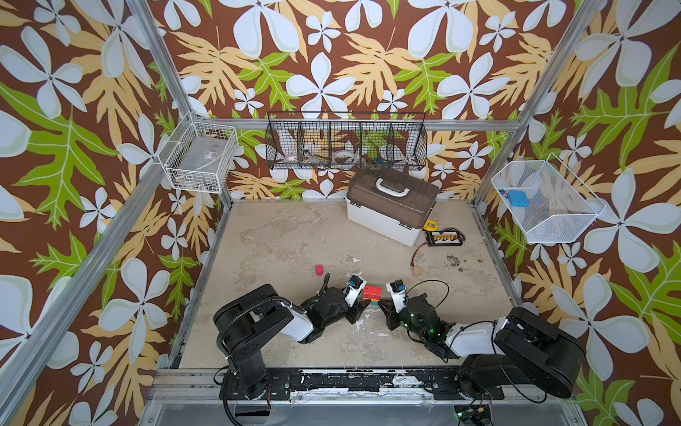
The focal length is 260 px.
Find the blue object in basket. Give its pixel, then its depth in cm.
(518, 198), 87.2 cm
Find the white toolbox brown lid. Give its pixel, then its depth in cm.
(394, 205), 96.4 cm
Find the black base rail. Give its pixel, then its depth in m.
(442, 383), 0.755 m
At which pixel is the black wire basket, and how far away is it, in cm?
(299, 140), 98.0 cm
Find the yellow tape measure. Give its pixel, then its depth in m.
(431, 225), 1.112 m
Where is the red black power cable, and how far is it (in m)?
(411, 264), 1.009 m
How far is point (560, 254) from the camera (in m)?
0.79
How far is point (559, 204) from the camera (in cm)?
79.7
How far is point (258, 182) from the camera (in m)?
1.19
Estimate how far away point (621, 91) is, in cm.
61.9
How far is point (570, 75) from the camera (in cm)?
76.8
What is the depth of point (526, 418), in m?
0.72
